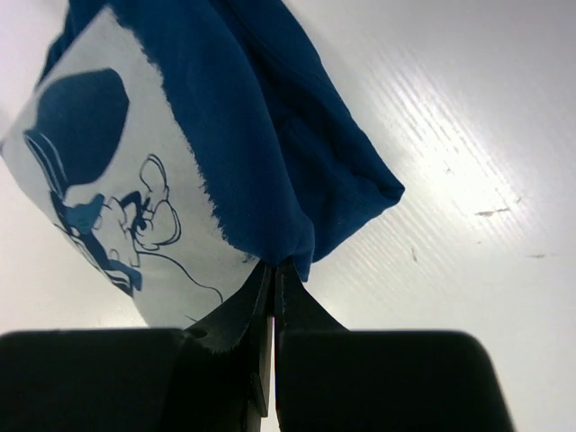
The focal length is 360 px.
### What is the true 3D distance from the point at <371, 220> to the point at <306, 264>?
About 8.0 cm.

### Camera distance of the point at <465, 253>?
About 22.8 cm.

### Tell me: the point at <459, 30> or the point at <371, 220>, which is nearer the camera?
The point at <459, 30>.

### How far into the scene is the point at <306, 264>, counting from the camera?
About 16.7 cm.

